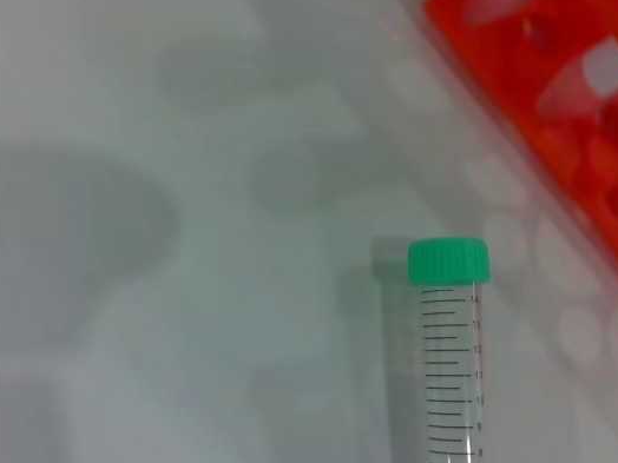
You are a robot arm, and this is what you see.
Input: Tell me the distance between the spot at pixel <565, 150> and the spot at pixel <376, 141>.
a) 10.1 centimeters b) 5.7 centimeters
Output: b
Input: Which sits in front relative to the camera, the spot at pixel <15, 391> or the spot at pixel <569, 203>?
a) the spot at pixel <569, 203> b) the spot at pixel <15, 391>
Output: b
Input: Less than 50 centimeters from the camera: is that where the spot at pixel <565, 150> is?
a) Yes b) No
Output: a
